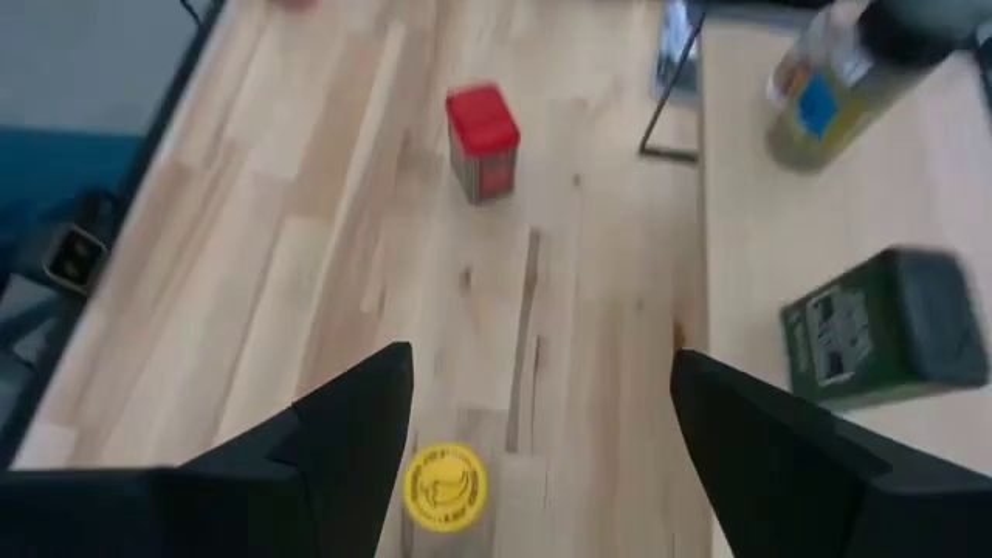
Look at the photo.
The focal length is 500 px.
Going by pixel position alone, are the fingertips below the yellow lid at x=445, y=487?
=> no
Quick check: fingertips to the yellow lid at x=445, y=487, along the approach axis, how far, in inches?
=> ~4.9 in
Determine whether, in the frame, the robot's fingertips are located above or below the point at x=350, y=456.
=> above
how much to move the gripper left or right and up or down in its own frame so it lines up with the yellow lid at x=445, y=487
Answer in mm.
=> 41 mm to the left; 148 mm down
